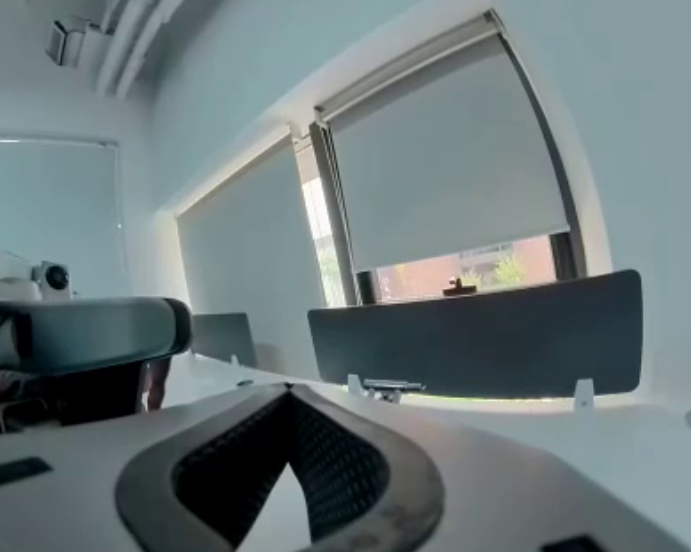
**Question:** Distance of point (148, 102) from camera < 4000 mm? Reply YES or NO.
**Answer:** YES.

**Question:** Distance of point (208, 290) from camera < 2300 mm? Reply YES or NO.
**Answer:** YES.

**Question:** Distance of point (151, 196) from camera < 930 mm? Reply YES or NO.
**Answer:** NO.

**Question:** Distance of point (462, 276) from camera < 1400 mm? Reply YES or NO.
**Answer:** YES.

